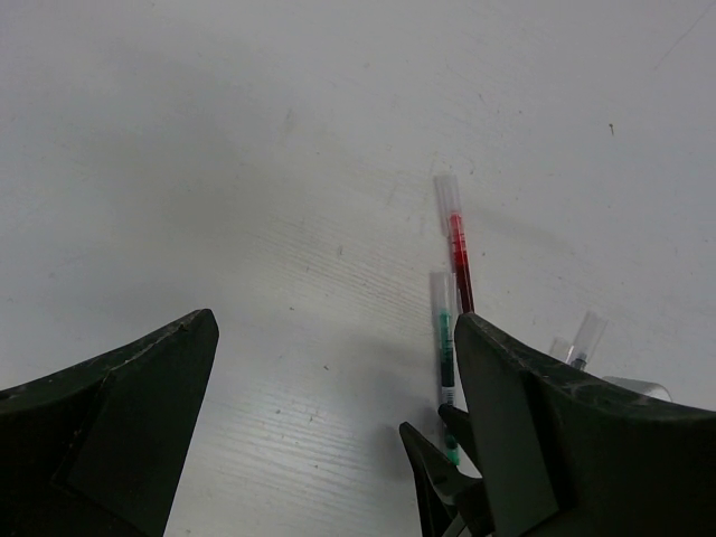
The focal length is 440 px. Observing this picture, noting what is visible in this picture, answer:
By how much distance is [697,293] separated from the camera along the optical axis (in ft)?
1.28

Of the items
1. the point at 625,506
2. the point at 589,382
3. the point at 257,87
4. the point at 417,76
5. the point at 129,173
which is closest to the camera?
the point at 625,506

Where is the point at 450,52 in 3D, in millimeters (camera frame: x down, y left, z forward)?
(-168, -77, 333)

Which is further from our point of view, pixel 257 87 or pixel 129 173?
pixel 257 87

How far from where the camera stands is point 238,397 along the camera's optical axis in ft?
0.95

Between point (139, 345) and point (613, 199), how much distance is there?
388mm

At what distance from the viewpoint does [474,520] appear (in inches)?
7.31

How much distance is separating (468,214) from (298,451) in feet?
0.69

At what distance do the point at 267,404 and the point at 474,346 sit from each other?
0.20 meters

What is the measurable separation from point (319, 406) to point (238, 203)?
0.15 metres

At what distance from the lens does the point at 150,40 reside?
0.916 ft

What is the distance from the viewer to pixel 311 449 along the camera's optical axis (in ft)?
0.98

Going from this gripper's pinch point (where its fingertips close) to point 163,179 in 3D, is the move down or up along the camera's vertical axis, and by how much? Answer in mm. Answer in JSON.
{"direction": "up", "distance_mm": 76}

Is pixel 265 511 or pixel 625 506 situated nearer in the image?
pixel 625 506

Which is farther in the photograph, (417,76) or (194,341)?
(417,76)

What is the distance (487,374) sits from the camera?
0.12 meters

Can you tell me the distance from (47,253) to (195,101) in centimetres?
13.1

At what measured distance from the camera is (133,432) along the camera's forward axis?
95mm

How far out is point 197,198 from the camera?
0.934 feet

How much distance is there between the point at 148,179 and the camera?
0.28 meters

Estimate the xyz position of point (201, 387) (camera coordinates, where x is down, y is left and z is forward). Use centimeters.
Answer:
(3.6, 4.7, 13.9)

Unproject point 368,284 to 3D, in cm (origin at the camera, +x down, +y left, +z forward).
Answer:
(0.9, -1.3, 31.2)

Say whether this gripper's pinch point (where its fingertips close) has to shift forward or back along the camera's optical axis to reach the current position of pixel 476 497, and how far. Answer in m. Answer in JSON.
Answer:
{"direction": "forward", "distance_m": 0.043}

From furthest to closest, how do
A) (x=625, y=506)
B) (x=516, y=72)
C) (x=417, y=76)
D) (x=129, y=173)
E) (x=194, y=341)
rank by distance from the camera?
(x=516, y=72), (x=417, y=76), (x=129, y=173), (x=194, y=341), (x=625, y=506)

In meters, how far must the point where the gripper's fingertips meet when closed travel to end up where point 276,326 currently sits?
0.15

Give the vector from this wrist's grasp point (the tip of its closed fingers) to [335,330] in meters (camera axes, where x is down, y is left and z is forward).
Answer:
(0.024, 0.005, 0.156)

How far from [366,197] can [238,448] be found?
0.19 meters
